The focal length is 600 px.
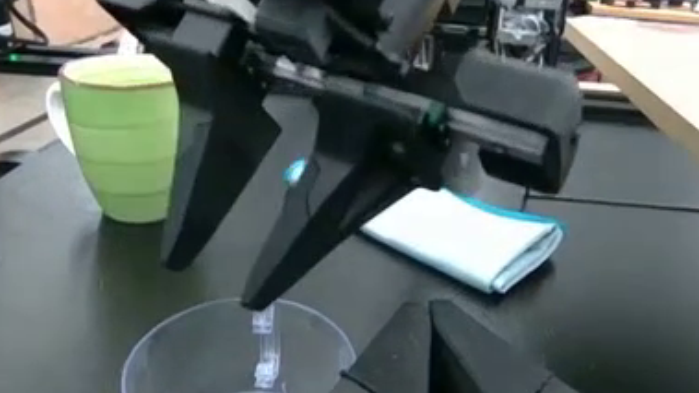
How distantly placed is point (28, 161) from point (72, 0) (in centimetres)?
325.3

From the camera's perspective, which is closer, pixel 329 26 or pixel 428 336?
pixel 428 336

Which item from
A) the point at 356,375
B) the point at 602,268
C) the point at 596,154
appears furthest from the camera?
the point at 596,154

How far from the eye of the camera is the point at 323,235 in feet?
0.707

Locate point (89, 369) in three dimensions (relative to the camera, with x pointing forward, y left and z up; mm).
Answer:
(316, 137, -92)

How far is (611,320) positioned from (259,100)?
255 mm

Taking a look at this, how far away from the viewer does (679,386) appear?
0.309 meters

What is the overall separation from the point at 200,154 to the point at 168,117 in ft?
0.650

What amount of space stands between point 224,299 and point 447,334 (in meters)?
0.294

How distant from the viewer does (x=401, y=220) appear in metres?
0.449

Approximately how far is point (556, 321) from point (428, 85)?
0.212m

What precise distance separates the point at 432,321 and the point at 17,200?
1.578ft

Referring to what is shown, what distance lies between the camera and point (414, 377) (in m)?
0.072

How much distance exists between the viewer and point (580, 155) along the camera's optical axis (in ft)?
1.910

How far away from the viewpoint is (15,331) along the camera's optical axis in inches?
13.48

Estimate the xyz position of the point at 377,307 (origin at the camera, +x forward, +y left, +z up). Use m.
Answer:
(0.368, -0.017, -0.069)

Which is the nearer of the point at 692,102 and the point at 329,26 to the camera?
the point at 329,26

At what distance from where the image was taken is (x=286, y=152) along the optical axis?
58.7cm

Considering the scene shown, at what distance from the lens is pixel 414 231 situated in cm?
43.4

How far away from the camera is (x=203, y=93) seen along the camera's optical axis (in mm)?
231

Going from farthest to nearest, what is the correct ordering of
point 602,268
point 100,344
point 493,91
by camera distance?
point 602,268 → point 100,344 → point 493,91

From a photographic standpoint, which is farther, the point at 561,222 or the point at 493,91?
the point at 561,222

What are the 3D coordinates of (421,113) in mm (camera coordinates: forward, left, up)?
(201, -24, 28)
